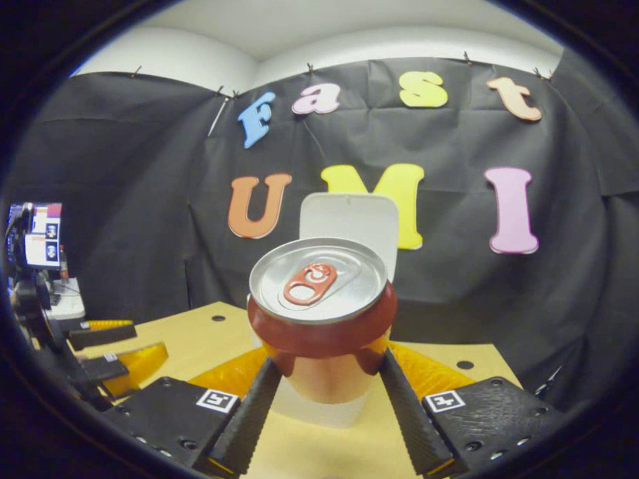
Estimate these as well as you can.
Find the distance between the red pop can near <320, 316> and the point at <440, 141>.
78.2 centimetres.
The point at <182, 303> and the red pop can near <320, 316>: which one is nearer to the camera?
The red pop can near <320, 316>.
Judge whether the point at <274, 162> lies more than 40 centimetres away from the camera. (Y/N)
Y.
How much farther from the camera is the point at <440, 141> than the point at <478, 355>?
13.7 centimetres.
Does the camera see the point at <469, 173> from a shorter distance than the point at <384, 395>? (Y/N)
N.
